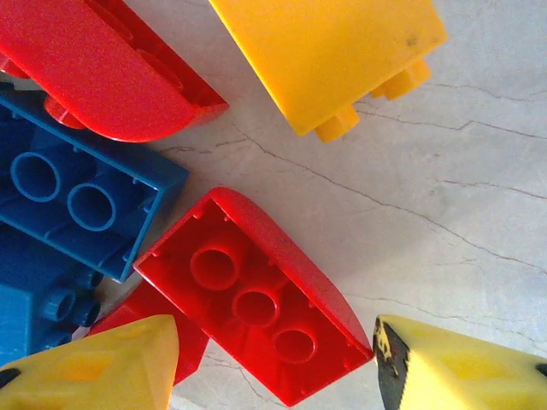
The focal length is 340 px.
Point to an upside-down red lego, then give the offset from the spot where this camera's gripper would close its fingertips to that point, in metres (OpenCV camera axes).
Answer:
(257, 295), offset (-0.005, -0.009, 0.005)

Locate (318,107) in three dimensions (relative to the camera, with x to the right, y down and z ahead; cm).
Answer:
(0.9, -1.9, 6.4)

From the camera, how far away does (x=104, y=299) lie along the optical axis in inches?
4.76

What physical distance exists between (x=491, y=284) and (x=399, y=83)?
0.259 ft

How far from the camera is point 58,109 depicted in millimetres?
72

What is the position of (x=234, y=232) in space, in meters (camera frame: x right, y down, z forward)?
(-0.010, 0.007, 0.093)

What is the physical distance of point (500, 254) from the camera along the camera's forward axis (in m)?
0.103

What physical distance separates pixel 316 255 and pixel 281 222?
0.016 meters

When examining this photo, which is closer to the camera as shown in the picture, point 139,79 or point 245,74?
point 139,79

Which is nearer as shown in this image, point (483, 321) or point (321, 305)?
point (321, 305)

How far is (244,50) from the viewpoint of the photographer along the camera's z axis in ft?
0.203

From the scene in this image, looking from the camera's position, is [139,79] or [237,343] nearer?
[139,79]

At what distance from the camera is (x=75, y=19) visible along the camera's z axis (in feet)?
0.207

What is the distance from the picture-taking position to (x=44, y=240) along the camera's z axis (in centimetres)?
8.9

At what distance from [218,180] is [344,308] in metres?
0.056

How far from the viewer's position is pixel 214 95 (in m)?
0.091

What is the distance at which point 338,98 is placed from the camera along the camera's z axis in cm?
6.3

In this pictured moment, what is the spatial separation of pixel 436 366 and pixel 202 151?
0.080m
